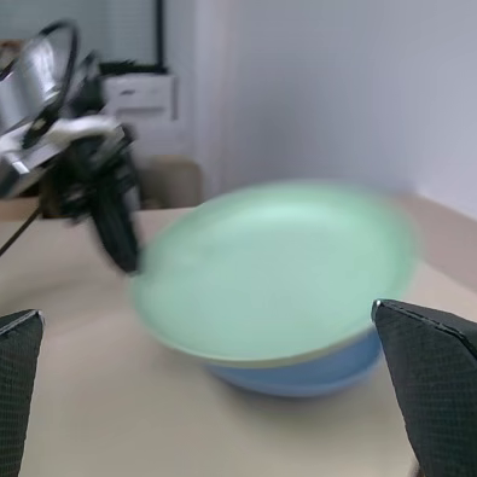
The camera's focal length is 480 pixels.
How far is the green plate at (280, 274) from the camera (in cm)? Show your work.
True size: about 19.4 cm
Endpoints: (141, 274), (411, 274)
Size in pixels = 411 - 141 = 270 px
Depth = focal length * true size / size in pixels = 480 * 19.4 / 270 = 34.5 cm
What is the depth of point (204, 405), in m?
0.381
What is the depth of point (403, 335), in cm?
9.1
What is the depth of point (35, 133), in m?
0.331
